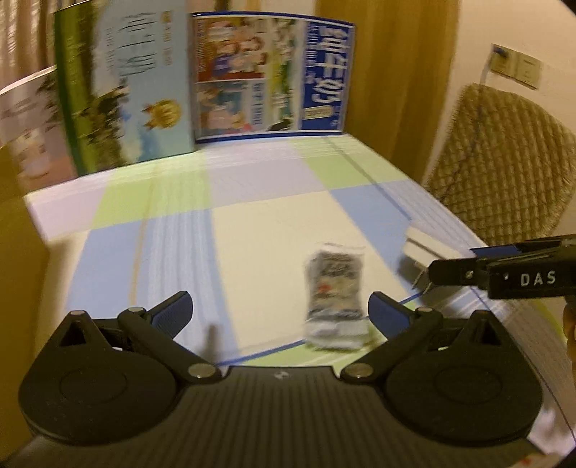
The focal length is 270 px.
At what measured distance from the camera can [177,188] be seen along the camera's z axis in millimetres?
316

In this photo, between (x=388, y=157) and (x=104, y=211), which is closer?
(x=104, y=211)

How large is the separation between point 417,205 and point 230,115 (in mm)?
322

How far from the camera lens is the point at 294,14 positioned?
1.091ft

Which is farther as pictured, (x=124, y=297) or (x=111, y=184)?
(x=111, y=184)

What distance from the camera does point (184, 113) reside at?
1.169 feet

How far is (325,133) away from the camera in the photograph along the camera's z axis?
0.485m

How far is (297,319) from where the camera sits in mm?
189

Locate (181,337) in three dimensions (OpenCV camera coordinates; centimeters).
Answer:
(-7.0, 7.7, 17.0)

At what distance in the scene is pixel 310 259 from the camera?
239mm

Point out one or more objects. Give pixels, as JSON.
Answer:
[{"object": "clear printed plastic snack packet", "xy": [337, 297]}]

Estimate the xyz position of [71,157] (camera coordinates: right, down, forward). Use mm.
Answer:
(-321, -108, 308)

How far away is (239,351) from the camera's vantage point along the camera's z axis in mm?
167

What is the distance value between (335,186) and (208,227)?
171mm

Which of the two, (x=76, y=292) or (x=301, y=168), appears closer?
(x=76, y=292)

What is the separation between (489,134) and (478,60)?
0.244 meters

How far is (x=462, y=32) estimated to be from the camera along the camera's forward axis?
0.514 metres

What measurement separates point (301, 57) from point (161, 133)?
257 millimetres
